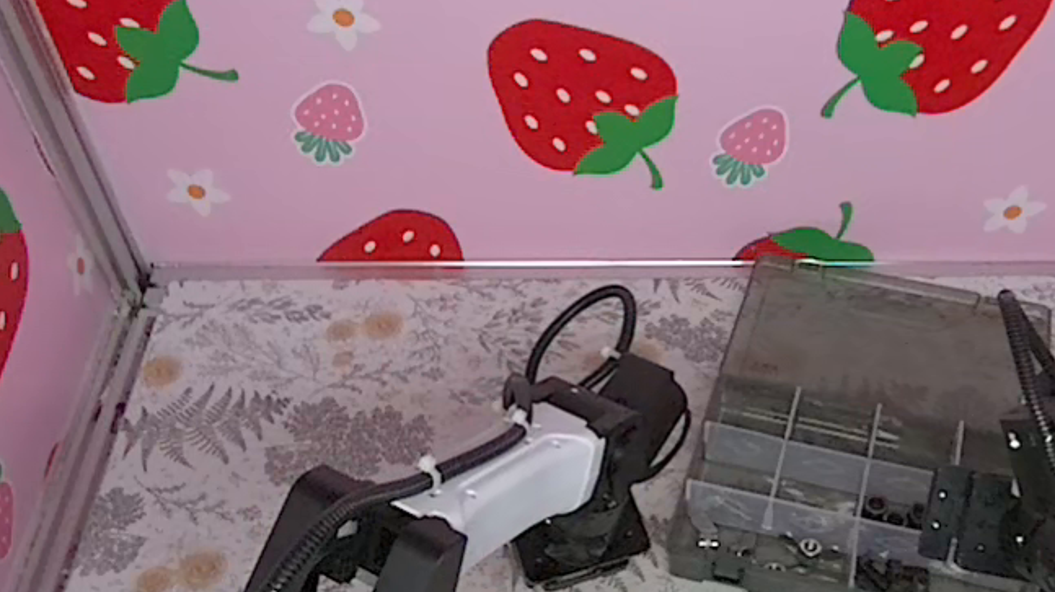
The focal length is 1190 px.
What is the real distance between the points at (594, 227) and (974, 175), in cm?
38.6
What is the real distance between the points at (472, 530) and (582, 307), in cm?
36.2
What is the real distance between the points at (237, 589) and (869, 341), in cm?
63.9
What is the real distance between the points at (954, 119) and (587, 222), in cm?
37.4
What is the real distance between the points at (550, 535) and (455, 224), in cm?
45.5
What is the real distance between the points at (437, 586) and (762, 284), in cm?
72.0
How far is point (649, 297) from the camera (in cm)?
121.4
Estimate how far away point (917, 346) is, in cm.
117.9
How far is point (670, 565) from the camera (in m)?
1.000
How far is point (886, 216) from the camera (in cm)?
122.6
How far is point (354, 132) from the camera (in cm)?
114.8
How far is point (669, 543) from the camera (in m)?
0.988
